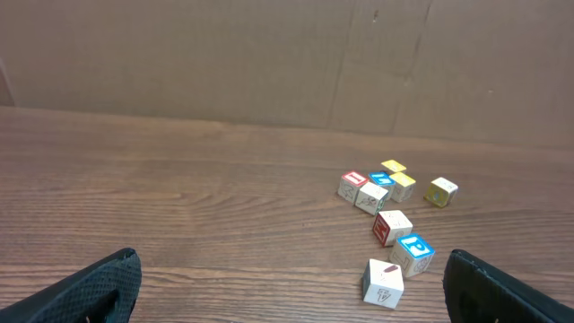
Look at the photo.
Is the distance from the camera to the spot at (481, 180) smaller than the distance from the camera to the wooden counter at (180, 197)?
No.
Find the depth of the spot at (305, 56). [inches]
Roughly 22.0 in from the viewpoint.
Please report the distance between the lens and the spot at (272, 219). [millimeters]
About 365 mm from the camera.
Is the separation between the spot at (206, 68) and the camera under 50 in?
Yes.
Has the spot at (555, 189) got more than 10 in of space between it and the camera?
Yes.
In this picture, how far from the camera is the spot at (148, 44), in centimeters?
Close to 53.2 cm.
